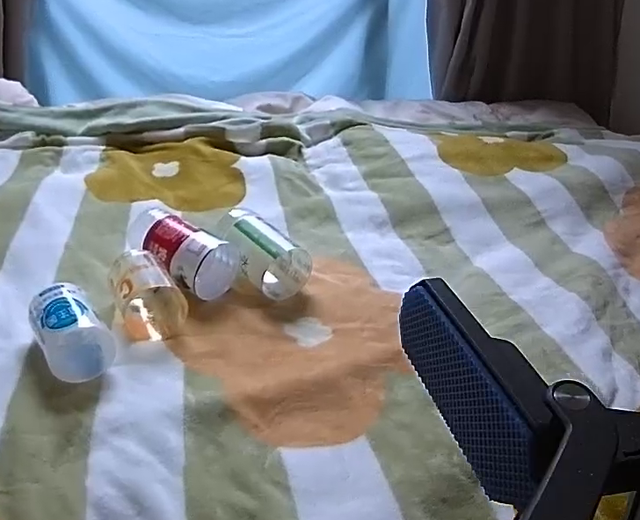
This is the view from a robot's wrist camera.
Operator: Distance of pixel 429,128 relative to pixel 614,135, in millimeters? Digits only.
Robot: 445
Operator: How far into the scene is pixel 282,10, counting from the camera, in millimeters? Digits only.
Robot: 1287
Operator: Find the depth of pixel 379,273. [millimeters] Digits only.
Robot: 618
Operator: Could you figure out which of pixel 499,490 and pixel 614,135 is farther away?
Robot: pixel 614,135
